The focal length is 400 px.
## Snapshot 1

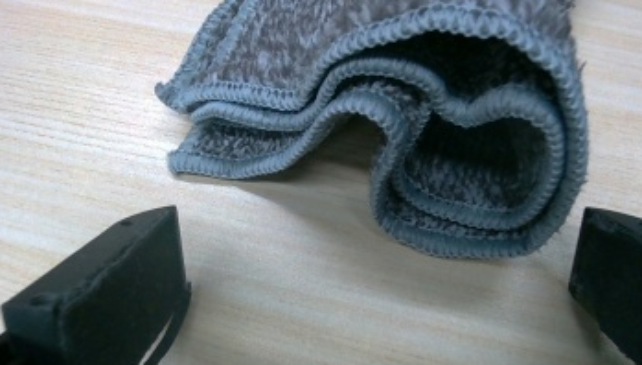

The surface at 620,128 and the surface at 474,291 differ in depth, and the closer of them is the surface at 474,291.
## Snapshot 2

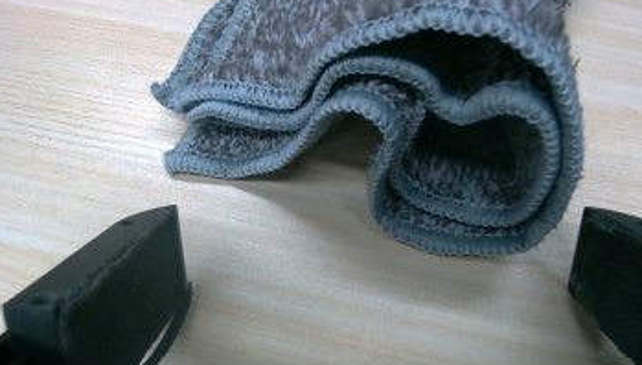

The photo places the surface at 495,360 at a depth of 3 inches.
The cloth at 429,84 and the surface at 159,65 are 4 inches apart.
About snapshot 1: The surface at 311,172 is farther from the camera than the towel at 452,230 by 1 inch.
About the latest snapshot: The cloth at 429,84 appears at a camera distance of 3 inches.
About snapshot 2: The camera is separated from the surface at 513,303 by 4 inches.
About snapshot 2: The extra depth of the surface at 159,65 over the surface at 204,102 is 1 inch.
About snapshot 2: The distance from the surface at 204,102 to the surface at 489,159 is 3 inches.
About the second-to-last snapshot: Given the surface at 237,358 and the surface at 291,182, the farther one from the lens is the surface at 291,182.
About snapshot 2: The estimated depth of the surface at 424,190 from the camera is 4 inches.
